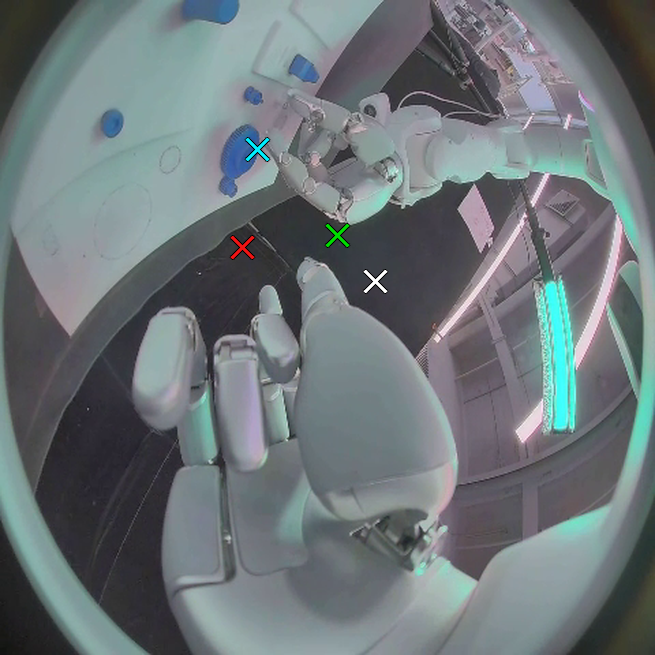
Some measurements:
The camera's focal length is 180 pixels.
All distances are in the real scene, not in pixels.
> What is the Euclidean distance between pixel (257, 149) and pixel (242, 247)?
763mm
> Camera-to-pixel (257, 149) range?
192mm
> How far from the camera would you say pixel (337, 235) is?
988mm
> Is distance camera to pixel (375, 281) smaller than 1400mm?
yep
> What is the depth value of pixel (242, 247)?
869mm
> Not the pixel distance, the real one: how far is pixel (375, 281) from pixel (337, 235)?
306mm
